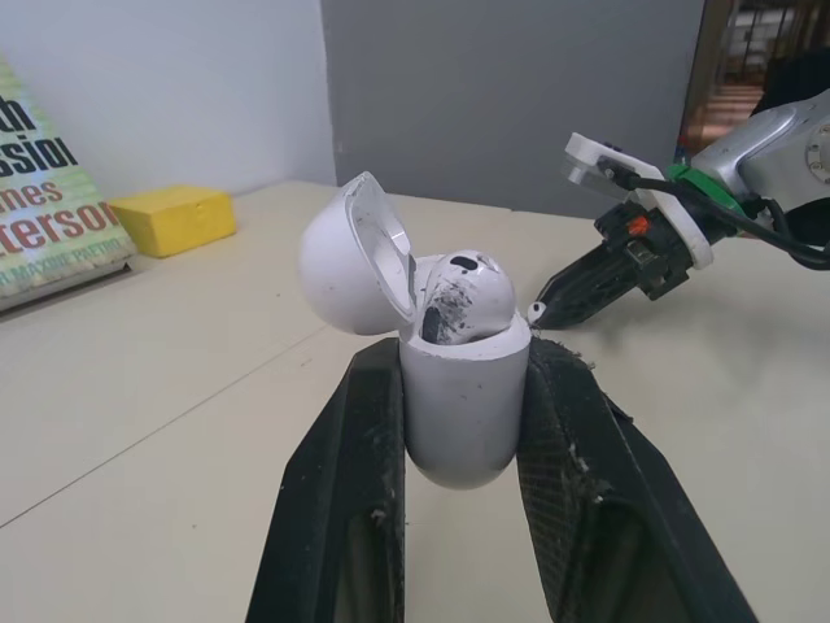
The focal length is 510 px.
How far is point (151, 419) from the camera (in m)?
0.288
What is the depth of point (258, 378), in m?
0.321
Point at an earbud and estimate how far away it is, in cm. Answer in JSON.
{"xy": [468, 297], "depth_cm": 7.4}
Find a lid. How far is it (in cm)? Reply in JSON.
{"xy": [355, 260], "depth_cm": 7.2}
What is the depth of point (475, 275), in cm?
7.4
